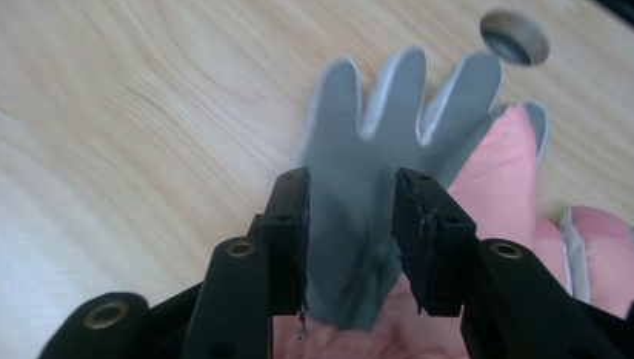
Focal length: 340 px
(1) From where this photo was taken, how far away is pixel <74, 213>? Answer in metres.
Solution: Close to 0.143 m.
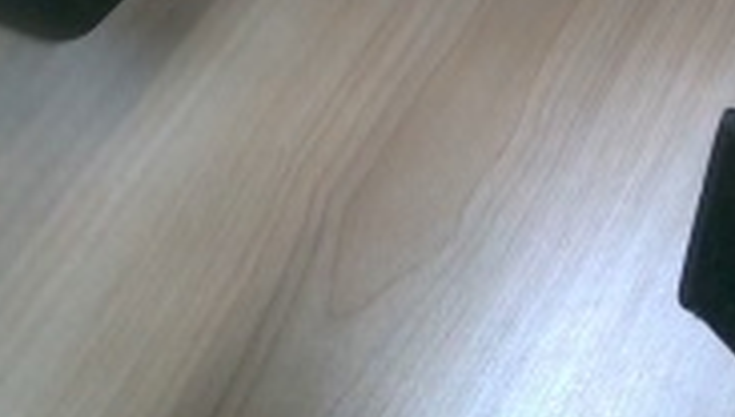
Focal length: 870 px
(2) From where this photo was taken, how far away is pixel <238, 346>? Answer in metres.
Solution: Close to 0.182 m.
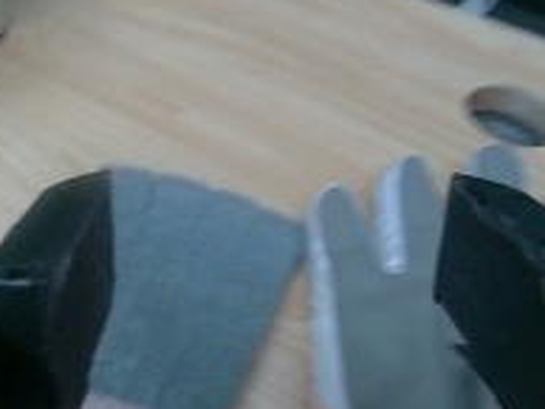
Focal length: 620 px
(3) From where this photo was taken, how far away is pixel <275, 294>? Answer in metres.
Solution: Close to 0.229 m.
